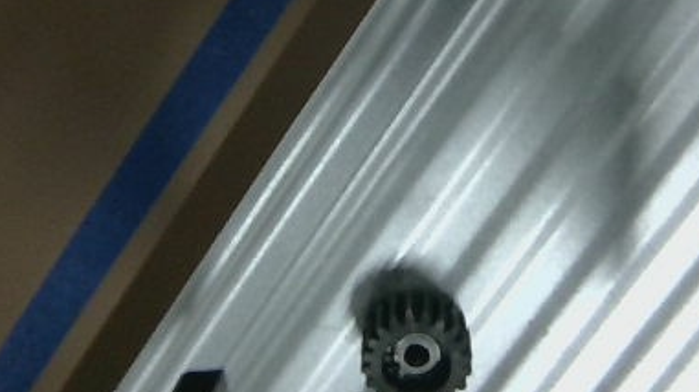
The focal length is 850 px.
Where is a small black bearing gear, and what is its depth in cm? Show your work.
Position in the image: (417, 356)
Edges: (362, 350), (470, 350)
Apparent span = 470 - 362 = 108 px
Physical span ≈ 2.1 cm
Distance = focal length × physical span / apparent span = 850 × 2.1 / 108 = 16.5 cm
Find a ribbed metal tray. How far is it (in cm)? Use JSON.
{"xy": [663, 92], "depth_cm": 16.3}
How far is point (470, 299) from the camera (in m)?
0.170
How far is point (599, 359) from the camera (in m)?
0.173
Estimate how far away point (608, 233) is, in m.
0.168
